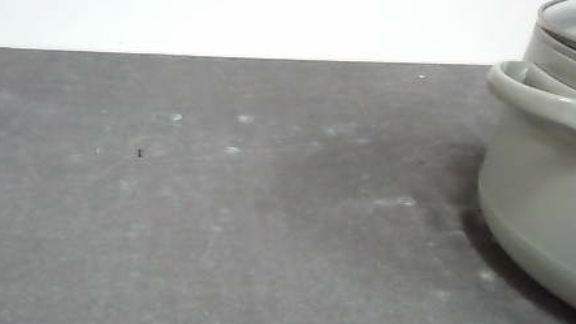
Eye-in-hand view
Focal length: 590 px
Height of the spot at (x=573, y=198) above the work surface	7 cm
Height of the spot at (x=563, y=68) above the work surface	13 cm
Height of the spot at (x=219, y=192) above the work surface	0 cm
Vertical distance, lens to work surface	21 cm
